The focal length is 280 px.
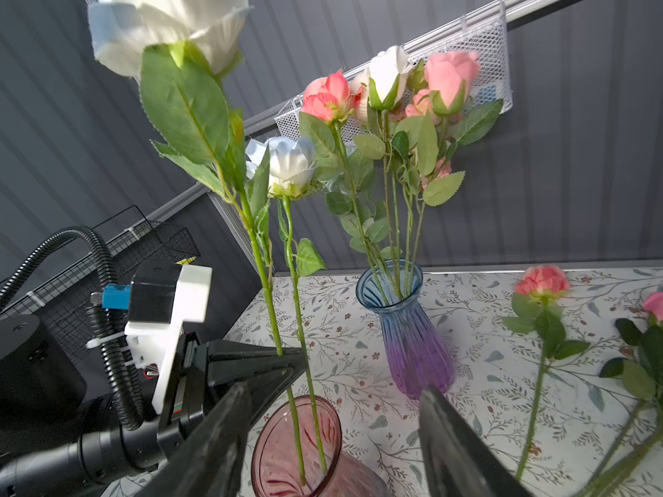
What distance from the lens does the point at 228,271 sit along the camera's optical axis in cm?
95.4

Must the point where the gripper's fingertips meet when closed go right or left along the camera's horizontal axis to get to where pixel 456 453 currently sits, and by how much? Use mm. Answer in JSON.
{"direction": "right", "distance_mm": 32}

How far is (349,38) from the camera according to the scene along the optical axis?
20.22 inches

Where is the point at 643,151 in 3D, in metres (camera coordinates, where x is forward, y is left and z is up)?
(0.432, -0.495, 0.143)

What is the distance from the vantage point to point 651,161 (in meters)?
0.436

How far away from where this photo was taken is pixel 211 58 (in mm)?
128

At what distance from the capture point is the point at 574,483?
335 mm

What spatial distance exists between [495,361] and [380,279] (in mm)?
249

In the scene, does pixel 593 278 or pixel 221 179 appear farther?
pixel 593 278

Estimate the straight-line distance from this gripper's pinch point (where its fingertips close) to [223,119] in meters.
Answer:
0.128

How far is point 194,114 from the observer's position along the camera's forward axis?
13.2 cm

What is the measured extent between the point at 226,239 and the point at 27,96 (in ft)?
1.771

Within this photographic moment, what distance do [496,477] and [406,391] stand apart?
18.10 inches

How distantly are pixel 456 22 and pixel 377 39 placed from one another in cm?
13.4

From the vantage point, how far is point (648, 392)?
348mm

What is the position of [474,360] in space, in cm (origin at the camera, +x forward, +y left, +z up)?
(49.2, -25.2, -18.6)

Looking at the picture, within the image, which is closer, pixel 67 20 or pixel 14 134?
pixel 14 134

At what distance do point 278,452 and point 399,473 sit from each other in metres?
0.219

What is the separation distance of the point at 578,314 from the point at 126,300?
2.090 feet

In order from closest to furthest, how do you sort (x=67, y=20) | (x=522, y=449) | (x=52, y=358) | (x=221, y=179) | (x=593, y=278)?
(x=221, y=179) < (x=52, y=358) < (x=522, y=449) < (x=593, y=278) < (x=67, y=20)

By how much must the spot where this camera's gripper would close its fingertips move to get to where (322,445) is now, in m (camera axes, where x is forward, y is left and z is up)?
(0.205, 0.009, -0.147)

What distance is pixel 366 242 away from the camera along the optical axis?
0.418m

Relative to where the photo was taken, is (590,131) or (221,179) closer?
(221,179)

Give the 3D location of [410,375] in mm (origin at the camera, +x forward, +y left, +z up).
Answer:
(445, -125, -188)

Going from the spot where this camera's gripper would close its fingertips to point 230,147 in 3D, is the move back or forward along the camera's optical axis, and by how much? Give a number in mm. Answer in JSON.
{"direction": "forward", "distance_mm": 53}

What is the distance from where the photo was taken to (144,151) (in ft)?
2.490

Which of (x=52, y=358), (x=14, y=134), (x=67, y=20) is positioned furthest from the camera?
(x=67, y=20)
